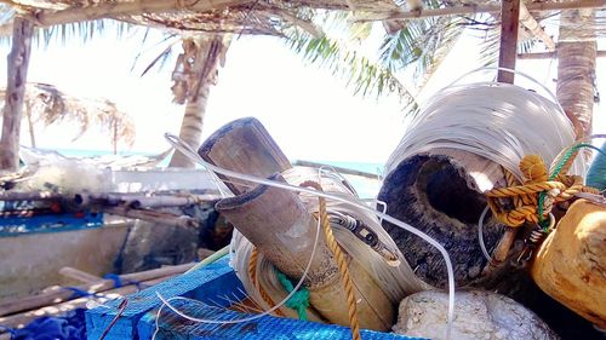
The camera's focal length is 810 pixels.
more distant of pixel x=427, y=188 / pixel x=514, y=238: pixel x=427, y=188
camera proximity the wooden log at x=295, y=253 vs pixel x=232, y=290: wooden log at x=295, y=253
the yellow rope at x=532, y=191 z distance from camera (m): 0.854
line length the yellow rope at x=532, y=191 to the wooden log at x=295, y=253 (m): 0.257
